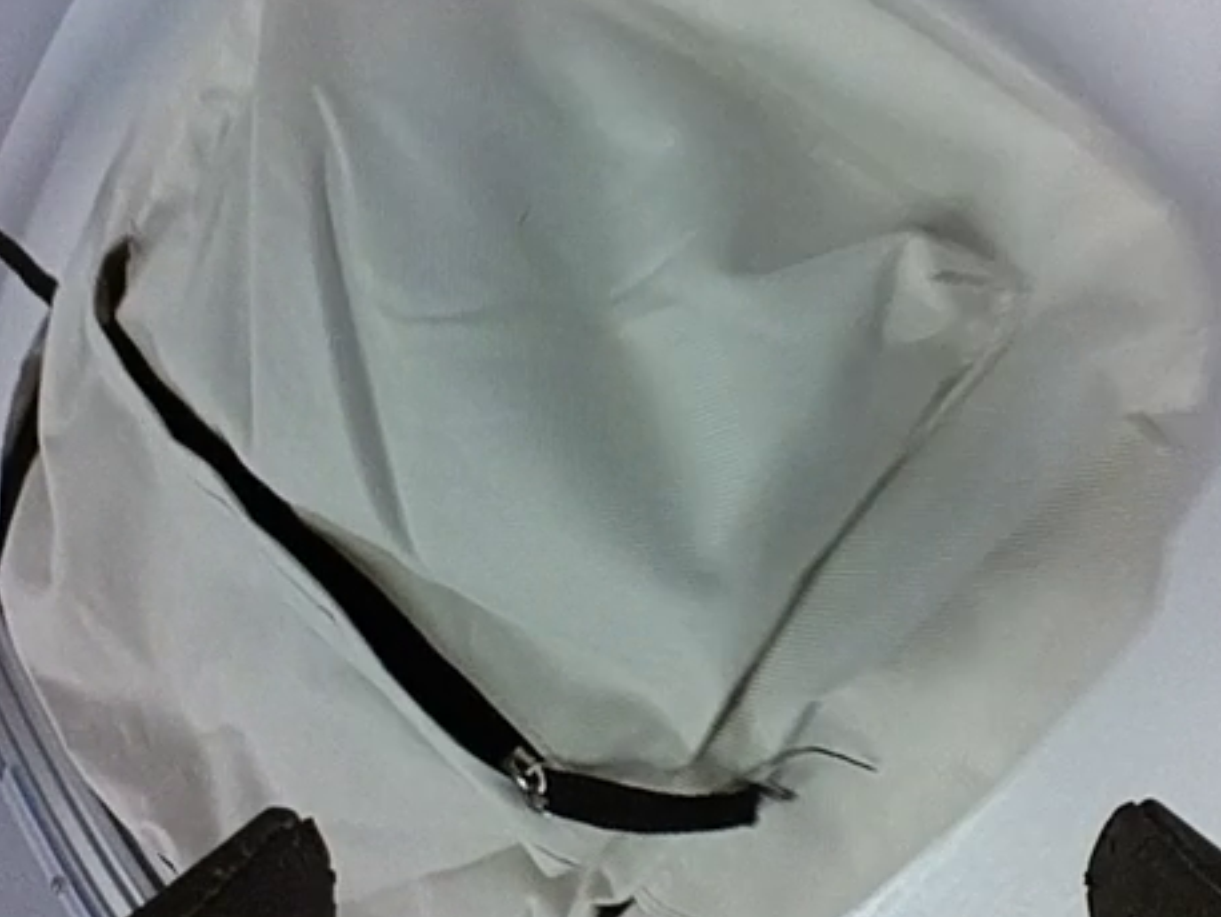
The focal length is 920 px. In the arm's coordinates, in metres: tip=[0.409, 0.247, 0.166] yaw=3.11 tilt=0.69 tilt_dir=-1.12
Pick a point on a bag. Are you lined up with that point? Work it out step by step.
Bag: pixel (606, 377)
Where the gripper would land if lowered vertically: (939, 658)
Gap right in the image ≈ -0.048 m
Gap up in the image ≈ 0.068 m
Image right, in the arm's axes = (cos(yaw), sin(yaw)) = (cos(3.11), sin(3.11)) = (-1.000, 0.032)
Image up, in the arm's axes = (-sin(yaw), cos(yaw)) = (-0.032, -1.000)
Move = gap right × image right + gap up × image up = -0.048 × (-1.000, 0.032) + 0.068 × (-0.032, -1.000) = (0.046, -0.070) m
Goal = tip + move = (0.409, 0.247) + (0.046, -0.070) = (0.455, 0.177) m
Distance to move = √(0.046² + (-0.070)²) = 0.084 m
Lined up (within 0.02 m)? 0.084 ≥ 0.02, so no
